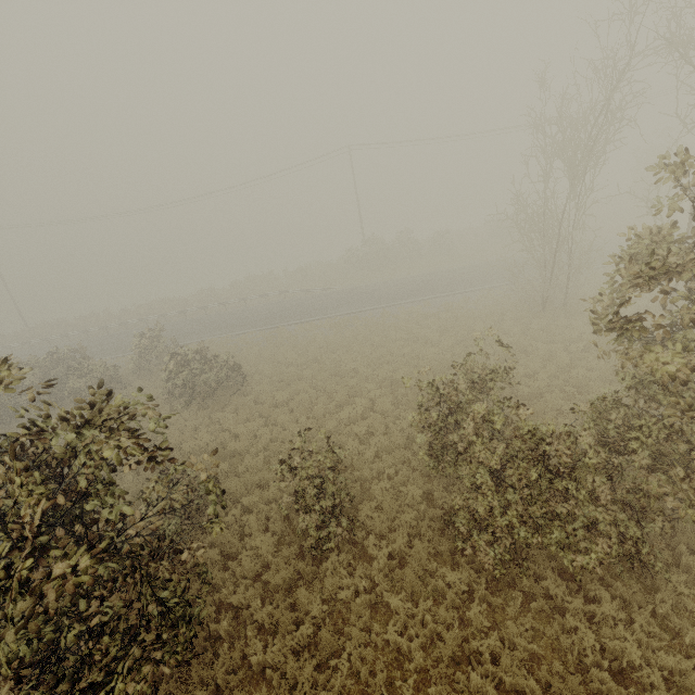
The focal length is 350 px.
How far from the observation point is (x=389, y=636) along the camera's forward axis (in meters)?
6.77

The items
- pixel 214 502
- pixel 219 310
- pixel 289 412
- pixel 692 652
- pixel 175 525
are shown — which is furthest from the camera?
pixel 219 310

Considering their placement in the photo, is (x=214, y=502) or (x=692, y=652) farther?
(x=692, y=652)

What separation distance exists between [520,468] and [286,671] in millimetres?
6004

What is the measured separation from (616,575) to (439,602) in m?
3.77

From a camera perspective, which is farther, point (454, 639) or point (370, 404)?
point (370, 404)

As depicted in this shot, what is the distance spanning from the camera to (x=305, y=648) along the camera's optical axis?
7.22m

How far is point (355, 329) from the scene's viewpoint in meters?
22.2

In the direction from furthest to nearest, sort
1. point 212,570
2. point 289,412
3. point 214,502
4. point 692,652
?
1. point 289,412
2. point 212,570
3. point 692,652
4. point 214,502

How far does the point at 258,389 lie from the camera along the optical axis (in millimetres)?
17250

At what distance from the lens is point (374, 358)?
17.3 meters

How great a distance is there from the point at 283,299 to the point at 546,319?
22.9 meters

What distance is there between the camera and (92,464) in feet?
14.1

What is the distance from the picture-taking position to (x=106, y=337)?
32.7 meters

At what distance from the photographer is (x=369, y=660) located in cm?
683

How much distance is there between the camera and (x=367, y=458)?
11.6m

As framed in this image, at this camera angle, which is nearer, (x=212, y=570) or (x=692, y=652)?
(x=692, y=652)

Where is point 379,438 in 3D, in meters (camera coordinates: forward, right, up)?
(12.65, 1.17, -3.30)

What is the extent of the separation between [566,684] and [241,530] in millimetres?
8051
